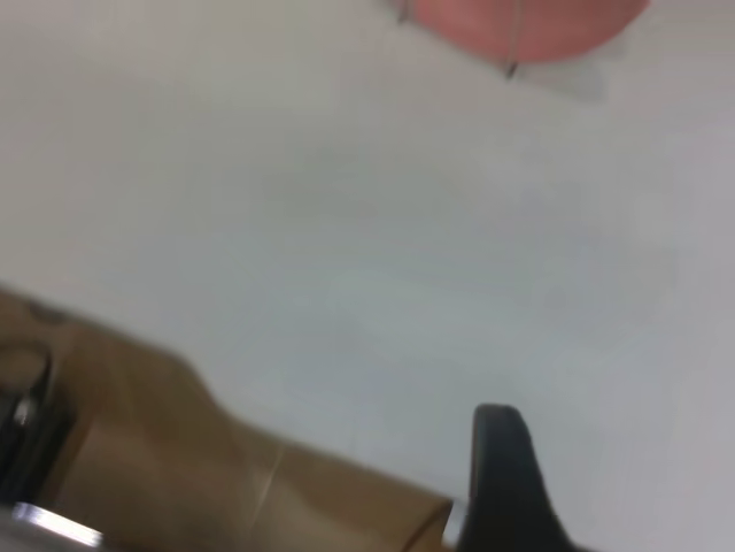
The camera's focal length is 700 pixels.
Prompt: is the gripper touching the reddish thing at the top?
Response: no, it isn't touching it

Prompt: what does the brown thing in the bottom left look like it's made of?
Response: it looks like it's made of cardboard or brown paper, but it's too blurry to be sure.

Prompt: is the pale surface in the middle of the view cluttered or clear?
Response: the middle of the pale surface is clear, with nothing sitting on it.

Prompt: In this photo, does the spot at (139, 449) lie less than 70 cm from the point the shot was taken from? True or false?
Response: false

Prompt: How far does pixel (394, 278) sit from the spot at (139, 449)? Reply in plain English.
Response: Estimated: 96.3 cm.

